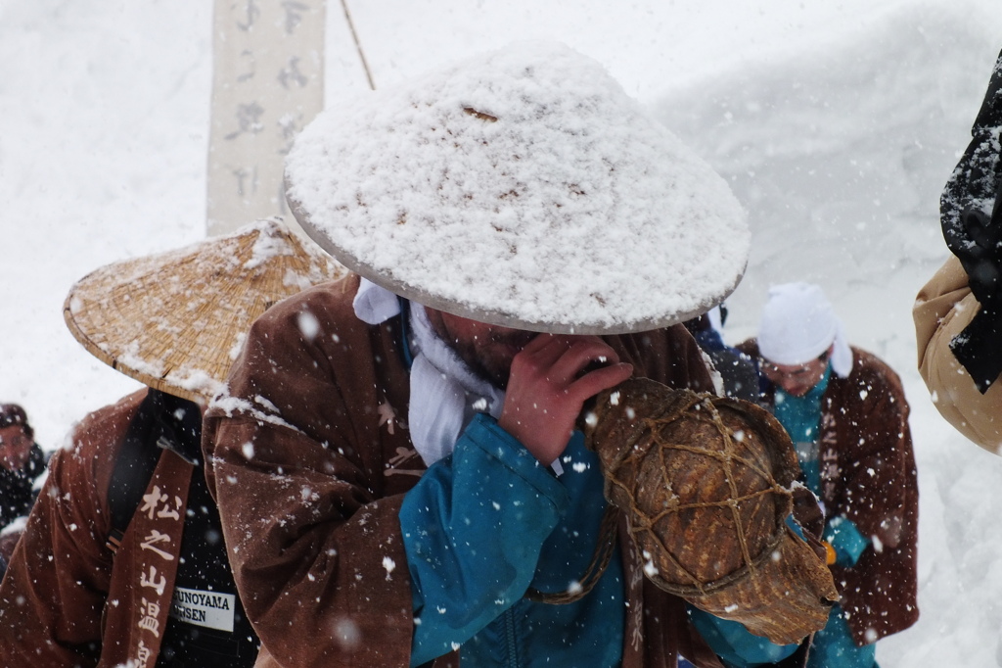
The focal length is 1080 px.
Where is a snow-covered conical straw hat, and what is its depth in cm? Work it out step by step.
Pixel: (518, 199)
Opposite edges: (290, 155), (747, 243)
Apparent span = √((747 − 290)² + (243 − 155)²) = 465 px
Physical span ≈ 45.2 cm
Distance = focal length × physical span / apparent span = 1080 × 45.2 / 465 = 105.0 cm
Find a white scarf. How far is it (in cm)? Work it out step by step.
Pixel: (432, 377)
Opposite edges: (364, 279), (462, 429)
Apparent span = √((462 − 364)² + (429 − 279)²) = 179 px
Physical span ≈ 19.9 cm
Distance = focal length × physical span / apparent span = 1080 × 19.9 / 179 = 120.1 cm
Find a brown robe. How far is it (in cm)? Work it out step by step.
Pixel: (355, 485)
Opposite edges: (203, 436), (711, 653)
Apparent span = √((711 − 203)² + (653 − 436)²) = 552 px
Physical span ≈ 58.8 cm
Distance = focal length × physical span / apparent span = 1080 × 58.8 / 552 = 115.0 cm
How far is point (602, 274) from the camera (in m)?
1.018
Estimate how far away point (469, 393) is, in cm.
120.9
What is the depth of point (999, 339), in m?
1.150
